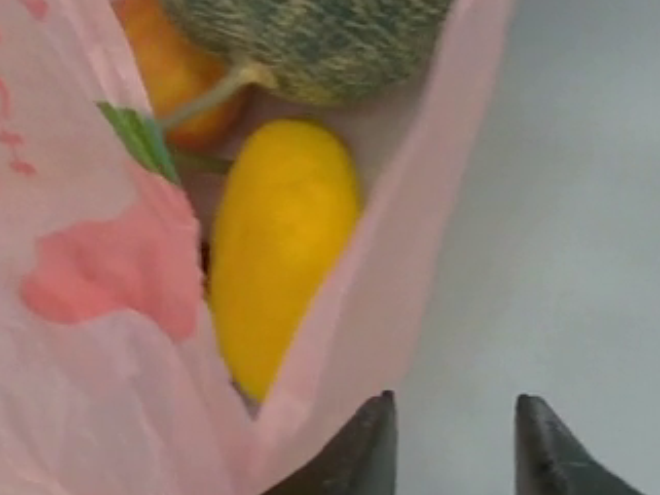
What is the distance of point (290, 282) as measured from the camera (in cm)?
31.1

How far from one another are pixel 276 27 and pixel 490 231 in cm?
11.3

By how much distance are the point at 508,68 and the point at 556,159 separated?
0.043 metres

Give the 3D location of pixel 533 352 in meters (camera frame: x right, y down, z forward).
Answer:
(0.079, 0.041, 0.304)

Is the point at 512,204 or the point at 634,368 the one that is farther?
the point at 512,204

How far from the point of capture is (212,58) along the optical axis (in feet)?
1.072

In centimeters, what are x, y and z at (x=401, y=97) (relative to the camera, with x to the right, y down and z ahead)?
(3.0, -6.2, 33.8)

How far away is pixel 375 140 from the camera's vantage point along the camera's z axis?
1.131ft

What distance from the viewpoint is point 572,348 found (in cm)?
29.6

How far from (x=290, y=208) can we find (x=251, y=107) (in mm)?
68

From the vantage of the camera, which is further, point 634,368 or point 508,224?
point 508,224

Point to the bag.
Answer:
(5,339)

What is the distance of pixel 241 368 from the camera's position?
316 millimetres

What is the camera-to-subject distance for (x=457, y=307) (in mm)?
324

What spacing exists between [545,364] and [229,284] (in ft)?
0.415

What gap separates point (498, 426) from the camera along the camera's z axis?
309mm

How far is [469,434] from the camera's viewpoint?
316mm
